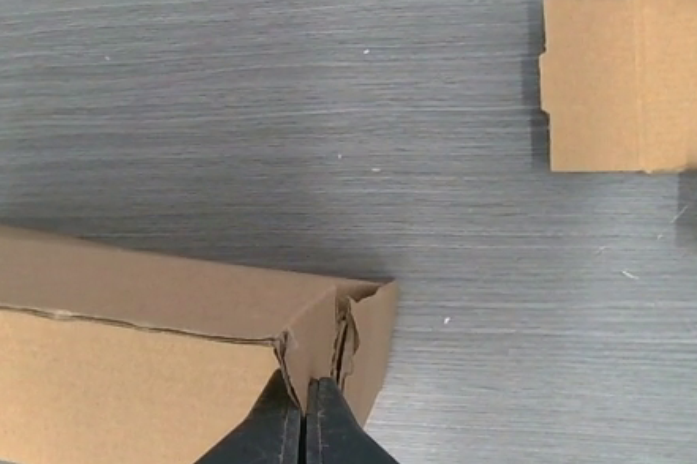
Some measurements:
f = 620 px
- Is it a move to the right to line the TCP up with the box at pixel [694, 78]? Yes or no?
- yes
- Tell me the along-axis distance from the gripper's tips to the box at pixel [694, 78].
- Roughly 0.202 m ahead of the tips.
